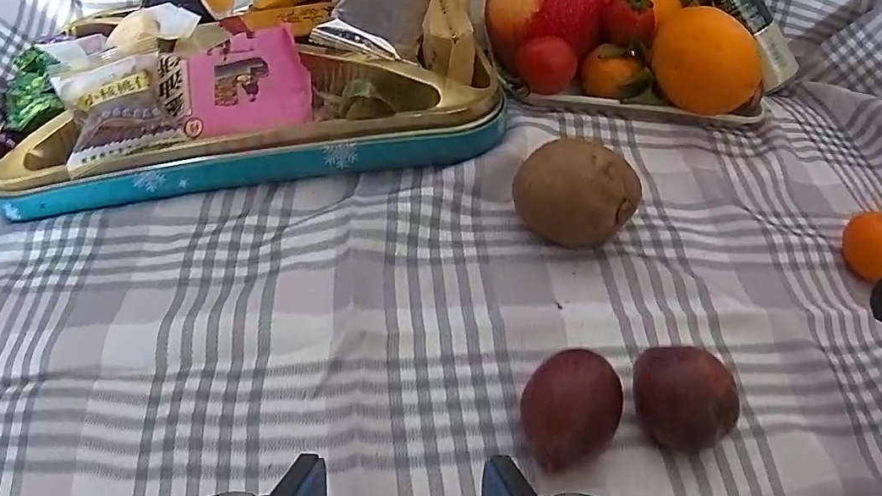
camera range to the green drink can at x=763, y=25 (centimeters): 38.7
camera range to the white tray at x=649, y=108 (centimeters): 34.7
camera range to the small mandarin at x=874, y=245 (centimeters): 25.8
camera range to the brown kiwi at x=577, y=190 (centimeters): 25.8
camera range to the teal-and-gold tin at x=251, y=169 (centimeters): 30.4
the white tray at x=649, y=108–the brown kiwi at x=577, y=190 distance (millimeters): 136
